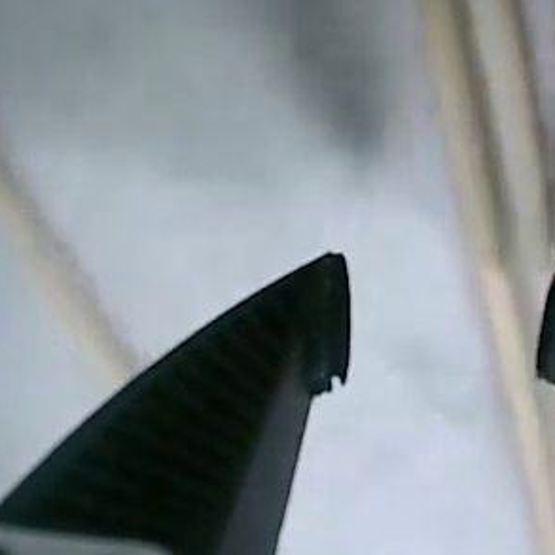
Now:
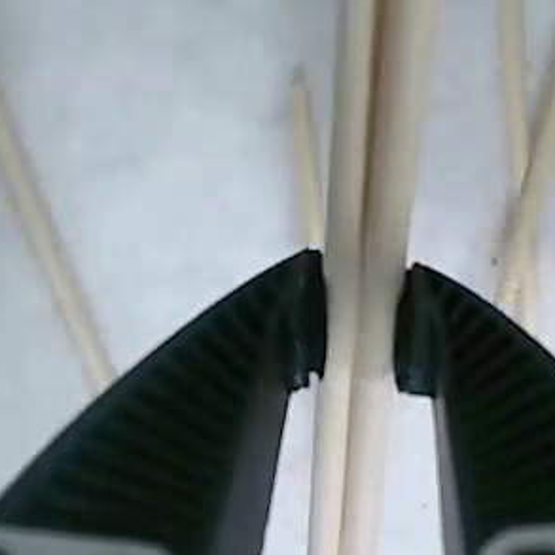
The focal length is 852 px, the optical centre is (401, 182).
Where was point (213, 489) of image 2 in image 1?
on the gripper
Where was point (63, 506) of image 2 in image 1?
on the gripper
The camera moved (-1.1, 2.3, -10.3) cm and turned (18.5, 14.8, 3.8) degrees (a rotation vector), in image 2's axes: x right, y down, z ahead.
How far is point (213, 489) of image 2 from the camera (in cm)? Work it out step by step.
In image 1: it moves with the camera, so can't triangulate
Estimated depth ≈ 9.0 cm
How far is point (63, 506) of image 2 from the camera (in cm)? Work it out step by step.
In image 1: it moves with the camera, so can't triangulate
Estimated depth ≈ 8.5 cm
